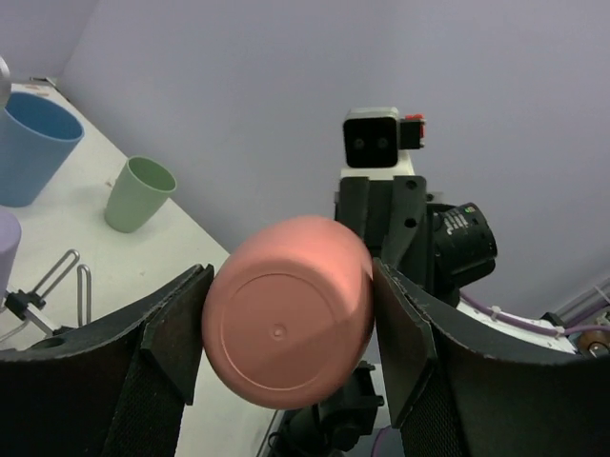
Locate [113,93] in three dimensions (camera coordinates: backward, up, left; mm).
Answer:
(-752, 282, 403)

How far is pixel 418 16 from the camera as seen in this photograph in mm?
592

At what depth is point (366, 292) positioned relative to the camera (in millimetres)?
125

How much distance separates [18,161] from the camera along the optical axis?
0.429m

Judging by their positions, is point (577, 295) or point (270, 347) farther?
point (577, 295)

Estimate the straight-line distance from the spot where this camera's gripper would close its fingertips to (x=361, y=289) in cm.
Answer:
3.7

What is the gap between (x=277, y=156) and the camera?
0.709 metres

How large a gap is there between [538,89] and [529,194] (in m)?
0.170

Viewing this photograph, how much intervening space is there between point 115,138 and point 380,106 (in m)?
0.549

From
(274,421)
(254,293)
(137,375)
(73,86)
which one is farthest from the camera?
(73,86)

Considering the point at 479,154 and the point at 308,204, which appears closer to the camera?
the point at 479,154

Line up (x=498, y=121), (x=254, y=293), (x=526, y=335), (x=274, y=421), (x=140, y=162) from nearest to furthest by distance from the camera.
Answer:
(x=254, y=293), (x=526, y=335), (x=274, y=421), (x=140, y=162), (x=498, y=121)

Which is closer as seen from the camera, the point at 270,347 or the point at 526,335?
the point at 270,347

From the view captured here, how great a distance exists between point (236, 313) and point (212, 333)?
11 millimetres

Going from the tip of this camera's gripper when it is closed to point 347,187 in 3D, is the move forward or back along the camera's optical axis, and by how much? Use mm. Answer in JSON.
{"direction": "forward", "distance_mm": 114}

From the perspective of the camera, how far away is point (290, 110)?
0.680 meters

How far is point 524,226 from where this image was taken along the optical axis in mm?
644

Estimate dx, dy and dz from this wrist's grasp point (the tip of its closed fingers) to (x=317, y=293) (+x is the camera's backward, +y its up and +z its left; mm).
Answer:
(37, 6, -10)

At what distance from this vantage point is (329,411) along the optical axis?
1.408ft

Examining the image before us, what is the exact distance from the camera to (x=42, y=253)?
0.458 meters

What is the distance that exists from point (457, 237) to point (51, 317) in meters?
0.434

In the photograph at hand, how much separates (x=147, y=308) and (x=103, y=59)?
0.824m

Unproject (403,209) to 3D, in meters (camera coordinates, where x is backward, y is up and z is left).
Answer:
(-0.241, 0.014, -0.060)

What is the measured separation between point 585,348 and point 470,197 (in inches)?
11.12

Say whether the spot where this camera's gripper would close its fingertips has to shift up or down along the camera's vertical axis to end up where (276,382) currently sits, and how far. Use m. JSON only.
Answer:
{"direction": "down", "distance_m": 0.023}

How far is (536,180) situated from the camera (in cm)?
62.0

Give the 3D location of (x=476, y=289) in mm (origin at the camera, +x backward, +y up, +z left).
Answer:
(-692, -109, -309)
